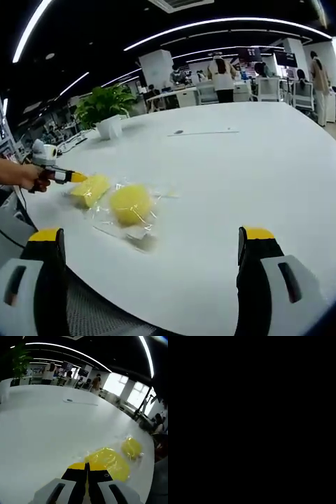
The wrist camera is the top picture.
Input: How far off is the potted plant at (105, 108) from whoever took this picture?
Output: 0.718m
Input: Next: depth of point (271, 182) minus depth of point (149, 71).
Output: -4.623m
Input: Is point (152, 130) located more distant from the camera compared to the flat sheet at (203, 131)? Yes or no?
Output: Yes
